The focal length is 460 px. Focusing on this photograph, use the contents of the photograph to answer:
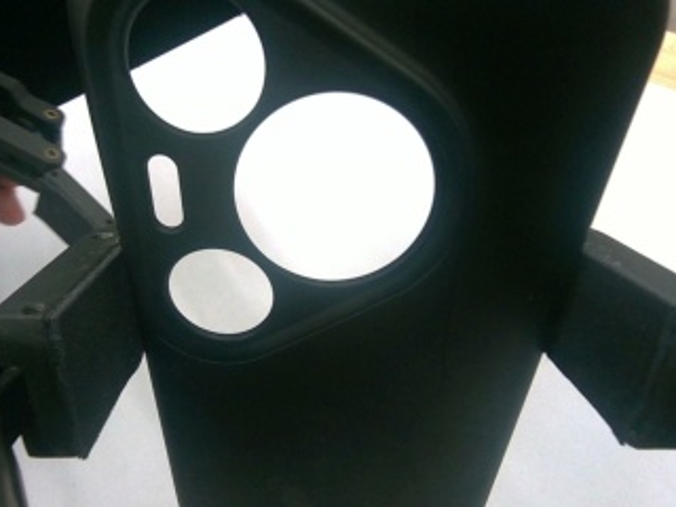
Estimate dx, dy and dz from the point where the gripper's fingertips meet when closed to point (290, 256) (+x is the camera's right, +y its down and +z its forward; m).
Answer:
(-0.030, -0.005, 0.166)

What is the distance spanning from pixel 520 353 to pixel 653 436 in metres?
0.023

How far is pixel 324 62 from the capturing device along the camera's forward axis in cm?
6.9

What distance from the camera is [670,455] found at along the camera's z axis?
0.191 m

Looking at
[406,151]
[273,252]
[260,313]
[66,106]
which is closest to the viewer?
[260,313]

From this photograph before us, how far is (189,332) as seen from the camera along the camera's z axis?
3.40 inches

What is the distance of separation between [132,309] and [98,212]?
0.103m

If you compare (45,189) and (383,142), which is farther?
(383,142)

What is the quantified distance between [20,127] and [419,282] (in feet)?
0.542

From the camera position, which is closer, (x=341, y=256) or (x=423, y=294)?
(x=423, y=294)

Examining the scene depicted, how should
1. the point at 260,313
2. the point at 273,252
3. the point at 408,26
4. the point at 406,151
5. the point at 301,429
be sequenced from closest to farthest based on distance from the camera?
1. the point at 408,26
2. the point at 301,429
3. the point at 260,313
4. the point at 273,252
5. the point at 406,151

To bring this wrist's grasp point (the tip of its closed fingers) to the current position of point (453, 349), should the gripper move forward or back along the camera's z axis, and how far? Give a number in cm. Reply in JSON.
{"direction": "back", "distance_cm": 2.3}

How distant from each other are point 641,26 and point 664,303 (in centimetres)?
3.9

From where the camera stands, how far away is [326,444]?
0.323 feet

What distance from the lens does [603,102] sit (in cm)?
7.1

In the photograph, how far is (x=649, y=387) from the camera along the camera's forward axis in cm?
7.3

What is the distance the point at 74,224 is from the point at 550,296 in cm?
16.3

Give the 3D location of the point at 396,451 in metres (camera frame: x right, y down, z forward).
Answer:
(0.012, 0.043, 0.101)

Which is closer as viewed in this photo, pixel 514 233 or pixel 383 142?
pixel 514 233

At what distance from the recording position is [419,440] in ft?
0.327

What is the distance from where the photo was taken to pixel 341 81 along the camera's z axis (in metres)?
0.070

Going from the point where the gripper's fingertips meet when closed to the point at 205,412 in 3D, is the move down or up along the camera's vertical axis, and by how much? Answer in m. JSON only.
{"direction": "down", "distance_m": 0.027}

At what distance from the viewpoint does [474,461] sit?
0.343 feet

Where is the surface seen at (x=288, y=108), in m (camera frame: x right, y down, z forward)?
(-0.041, -0.118, 0.373)

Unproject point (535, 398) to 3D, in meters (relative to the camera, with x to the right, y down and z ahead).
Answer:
(0.088, 0.065, 0.211)

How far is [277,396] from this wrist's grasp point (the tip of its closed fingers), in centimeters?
3.3

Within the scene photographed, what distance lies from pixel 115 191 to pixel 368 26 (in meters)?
0.048
